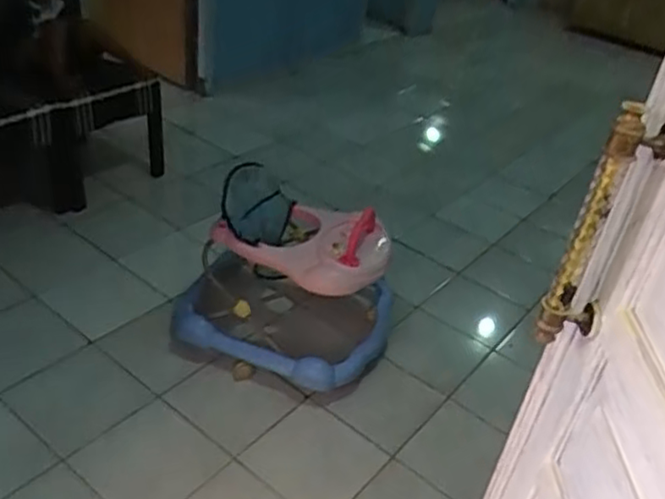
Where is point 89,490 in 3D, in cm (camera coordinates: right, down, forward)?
(-59.0, 58.4, 162.2)

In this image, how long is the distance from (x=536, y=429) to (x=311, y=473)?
1.037 meters

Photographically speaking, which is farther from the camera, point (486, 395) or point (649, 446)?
point (486, 395)

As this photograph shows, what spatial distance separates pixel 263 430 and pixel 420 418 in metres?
0.436

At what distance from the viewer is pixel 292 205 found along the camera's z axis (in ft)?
6.584

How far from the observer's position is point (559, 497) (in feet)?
2.316

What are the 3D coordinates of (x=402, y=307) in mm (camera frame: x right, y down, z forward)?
(229, 190, 2192)

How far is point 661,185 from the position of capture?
568mm

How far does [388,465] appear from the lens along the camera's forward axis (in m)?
1.750

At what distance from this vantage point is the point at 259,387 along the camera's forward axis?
1.884 m

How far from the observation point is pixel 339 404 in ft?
6.160

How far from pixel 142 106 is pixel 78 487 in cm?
110.0

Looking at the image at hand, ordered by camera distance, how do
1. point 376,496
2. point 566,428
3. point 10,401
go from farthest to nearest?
1. point 10,401
2. point 376,496
3. point 566,428

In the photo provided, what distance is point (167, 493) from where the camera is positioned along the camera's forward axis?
1.625 metres

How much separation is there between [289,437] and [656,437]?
1354 millimetres

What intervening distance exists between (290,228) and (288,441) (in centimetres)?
68.4

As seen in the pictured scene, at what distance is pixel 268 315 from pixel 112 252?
0.745 metres

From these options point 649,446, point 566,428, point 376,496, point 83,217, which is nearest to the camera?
point 649,446

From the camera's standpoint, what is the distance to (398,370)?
1.996 meters

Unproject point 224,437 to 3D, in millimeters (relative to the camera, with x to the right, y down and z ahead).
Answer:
(-285, 498, 1768)

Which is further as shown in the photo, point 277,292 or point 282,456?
point 277,292

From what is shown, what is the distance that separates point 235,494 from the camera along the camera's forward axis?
1643 millimetres

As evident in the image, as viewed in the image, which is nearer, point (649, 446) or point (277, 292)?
point (649, 446)
